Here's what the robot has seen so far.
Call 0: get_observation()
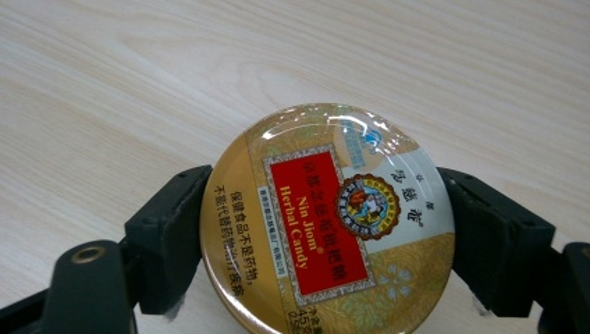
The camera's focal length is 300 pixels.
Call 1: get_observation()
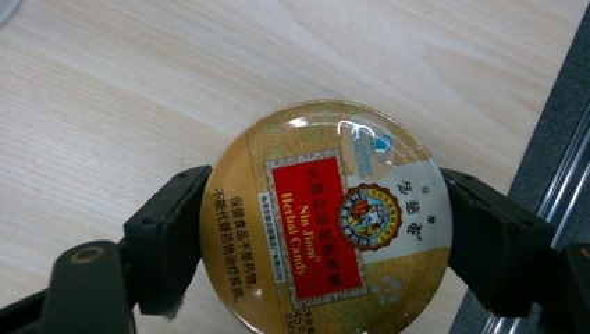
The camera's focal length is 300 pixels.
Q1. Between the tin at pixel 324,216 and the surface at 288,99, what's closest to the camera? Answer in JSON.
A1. {"answer": "tin at pixel 324,216"}

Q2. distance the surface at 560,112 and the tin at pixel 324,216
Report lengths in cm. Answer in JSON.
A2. {"answer_cm": 96.9}

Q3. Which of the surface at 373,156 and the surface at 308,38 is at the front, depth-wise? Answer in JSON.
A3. {"answer": "surface at 373,156"}

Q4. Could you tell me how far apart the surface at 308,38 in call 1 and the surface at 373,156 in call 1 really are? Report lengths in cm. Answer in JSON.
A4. {"answer_cm": 7.2}

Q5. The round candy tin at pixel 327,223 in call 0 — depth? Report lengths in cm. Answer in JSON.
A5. {"answer_cm": 7.4}

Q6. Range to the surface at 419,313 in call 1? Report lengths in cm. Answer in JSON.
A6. {"answer_cm": 7.1}

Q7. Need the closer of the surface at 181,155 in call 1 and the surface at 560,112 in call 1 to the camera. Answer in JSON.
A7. {"answer": "surface at 181,155 in call 1"}

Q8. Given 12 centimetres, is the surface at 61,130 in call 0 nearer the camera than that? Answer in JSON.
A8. {"answer": false}

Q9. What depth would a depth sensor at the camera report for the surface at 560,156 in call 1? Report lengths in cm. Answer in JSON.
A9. {"answer_cm": 76.6}

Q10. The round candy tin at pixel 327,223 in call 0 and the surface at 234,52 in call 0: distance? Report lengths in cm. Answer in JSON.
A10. {"answer_cm": 15.1}

